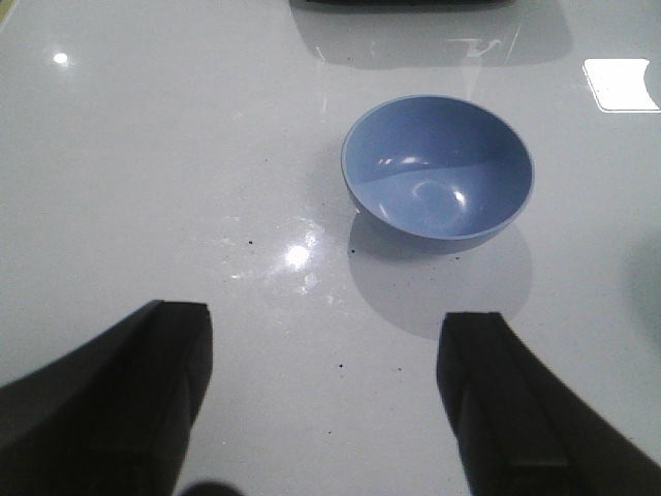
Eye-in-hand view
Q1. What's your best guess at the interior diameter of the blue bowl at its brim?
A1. 12.7 cm.

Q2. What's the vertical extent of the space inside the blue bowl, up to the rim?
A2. 5.4 cm.

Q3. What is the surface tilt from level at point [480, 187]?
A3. 52°.

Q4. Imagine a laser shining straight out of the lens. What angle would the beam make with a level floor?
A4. 58°.

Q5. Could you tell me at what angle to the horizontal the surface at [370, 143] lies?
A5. 70°.

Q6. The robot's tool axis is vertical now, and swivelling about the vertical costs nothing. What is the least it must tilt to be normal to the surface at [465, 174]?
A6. 36°.

